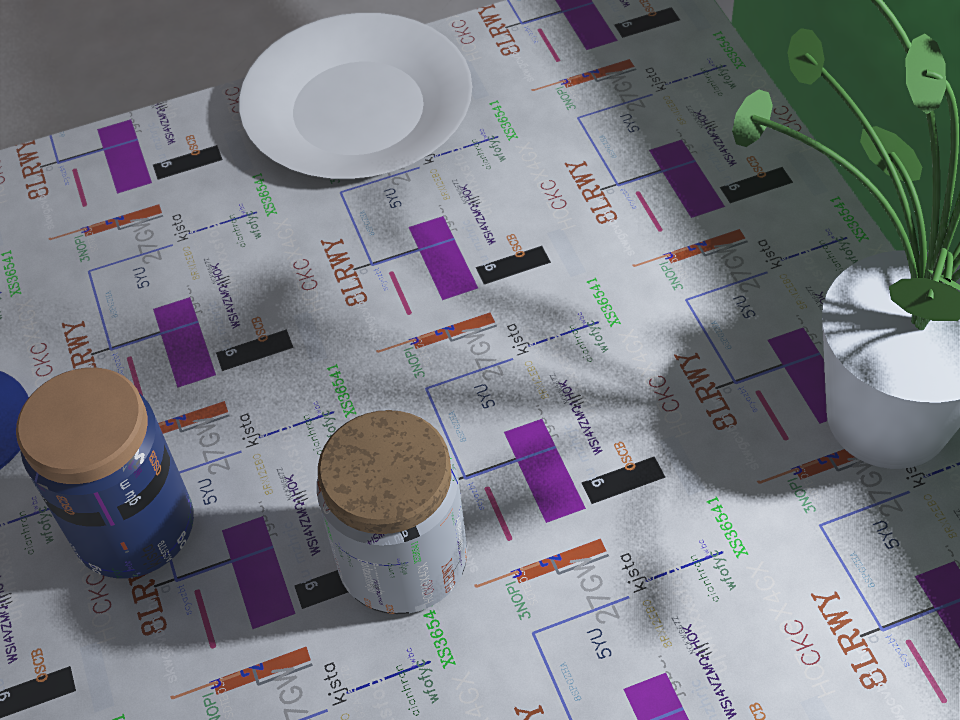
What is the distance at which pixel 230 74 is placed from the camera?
2.145 m

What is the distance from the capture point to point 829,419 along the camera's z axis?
0.928 meters

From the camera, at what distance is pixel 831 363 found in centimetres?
86.3

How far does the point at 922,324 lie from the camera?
84.7 centimetres

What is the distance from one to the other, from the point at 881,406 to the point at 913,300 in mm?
149

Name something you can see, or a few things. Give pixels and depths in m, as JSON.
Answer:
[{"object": "plate", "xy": [355, 95], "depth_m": 1.130}]

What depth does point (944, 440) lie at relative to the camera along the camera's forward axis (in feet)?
2.921

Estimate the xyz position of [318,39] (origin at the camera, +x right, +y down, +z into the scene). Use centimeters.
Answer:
(-12.9, -25.6, 115.4)

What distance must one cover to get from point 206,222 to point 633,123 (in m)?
0.331

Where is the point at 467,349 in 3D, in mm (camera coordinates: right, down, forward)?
(-9, -7, 988)

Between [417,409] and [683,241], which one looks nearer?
[417,409]

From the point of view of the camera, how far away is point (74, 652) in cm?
87.2

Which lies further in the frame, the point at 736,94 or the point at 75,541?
the point at 736,94

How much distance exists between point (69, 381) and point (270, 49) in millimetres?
410

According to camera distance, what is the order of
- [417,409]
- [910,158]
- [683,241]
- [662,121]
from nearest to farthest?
[910,158]
[417,409]
[683,241]
[662,121]

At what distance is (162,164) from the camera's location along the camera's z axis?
110.4 centimetres

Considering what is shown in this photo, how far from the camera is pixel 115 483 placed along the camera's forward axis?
0.812 m

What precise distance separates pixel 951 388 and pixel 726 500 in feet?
0.519
